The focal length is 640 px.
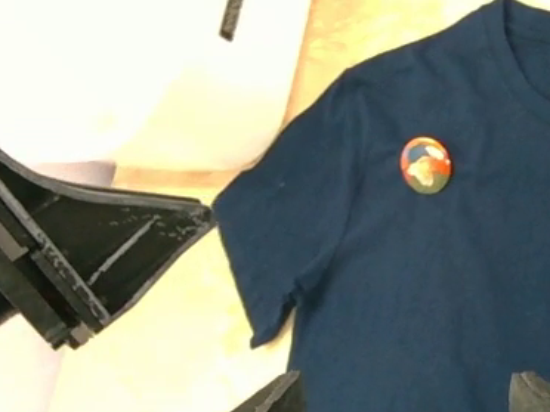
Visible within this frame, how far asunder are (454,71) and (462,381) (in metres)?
0.24

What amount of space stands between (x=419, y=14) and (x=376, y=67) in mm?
59

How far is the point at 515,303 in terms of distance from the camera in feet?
1.34

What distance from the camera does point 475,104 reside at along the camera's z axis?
0.47 m

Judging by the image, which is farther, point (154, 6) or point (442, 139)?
point (154, 6)

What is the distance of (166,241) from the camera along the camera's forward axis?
0.35m

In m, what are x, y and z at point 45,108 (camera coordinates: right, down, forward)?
(-0.247, -0.107, 0.783)

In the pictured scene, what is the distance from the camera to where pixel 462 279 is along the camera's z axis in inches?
17.51

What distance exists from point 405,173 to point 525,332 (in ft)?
0.52

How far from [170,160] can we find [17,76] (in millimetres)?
251

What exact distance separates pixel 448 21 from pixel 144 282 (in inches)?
13.09

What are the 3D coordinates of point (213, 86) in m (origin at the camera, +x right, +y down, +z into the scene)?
(-0.047, -0.098, 0.557)

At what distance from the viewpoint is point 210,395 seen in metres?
0.61

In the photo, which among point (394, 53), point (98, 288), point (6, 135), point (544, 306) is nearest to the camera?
point (98, 288)

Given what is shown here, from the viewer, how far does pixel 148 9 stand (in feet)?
2.77

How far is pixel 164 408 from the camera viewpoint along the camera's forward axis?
2.151 feet

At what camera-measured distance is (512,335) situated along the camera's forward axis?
405mm

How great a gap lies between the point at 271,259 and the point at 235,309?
6.3 cm

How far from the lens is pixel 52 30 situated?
2.581 feet

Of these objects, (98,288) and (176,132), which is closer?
(98,288)

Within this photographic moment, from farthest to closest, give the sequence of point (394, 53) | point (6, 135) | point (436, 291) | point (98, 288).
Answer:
point (6, 135)
point (394, 53)
point (436, 291)
point (98, 288)

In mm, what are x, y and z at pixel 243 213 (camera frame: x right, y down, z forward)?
(-27, 8, 638)

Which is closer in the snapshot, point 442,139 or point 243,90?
point 442,139
